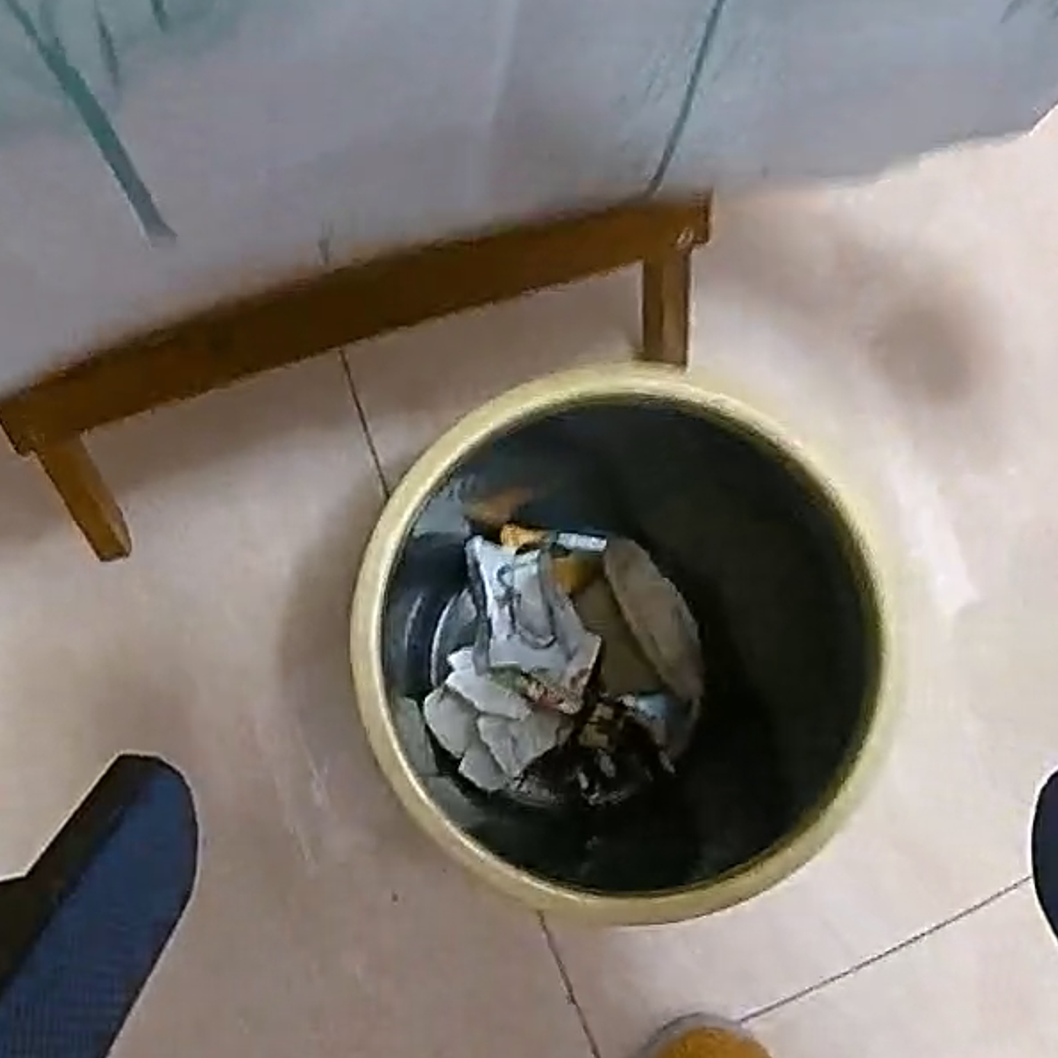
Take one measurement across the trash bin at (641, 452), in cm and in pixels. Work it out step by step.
Actual span ≈ 23.7 cm
Edge pixels: (593, 369), (646, 921)
Span in pixels = √((646 − 593)² + (921 − 369)²) = 555 px
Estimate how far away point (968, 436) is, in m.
0.779
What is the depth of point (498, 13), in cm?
16.3
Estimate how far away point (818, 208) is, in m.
0.800
